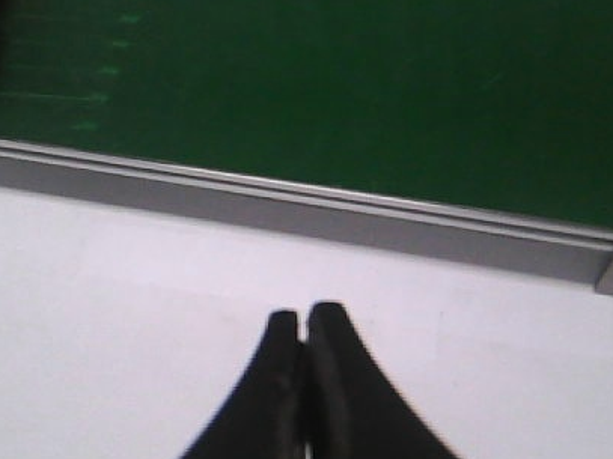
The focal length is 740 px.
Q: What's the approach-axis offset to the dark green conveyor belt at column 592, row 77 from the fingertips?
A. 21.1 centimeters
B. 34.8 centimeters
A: A
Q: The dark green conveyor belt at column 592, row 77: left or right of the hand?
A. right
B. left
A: A
